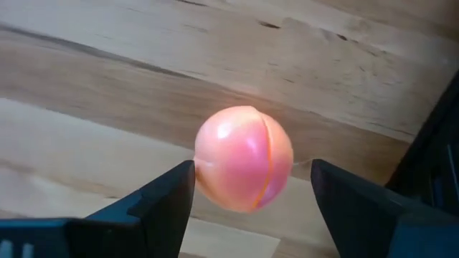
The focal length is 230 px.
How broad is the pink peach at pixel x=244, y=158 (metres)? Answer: 0.051m
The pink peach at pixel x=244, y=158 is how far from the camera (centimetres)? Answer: 10.4cm
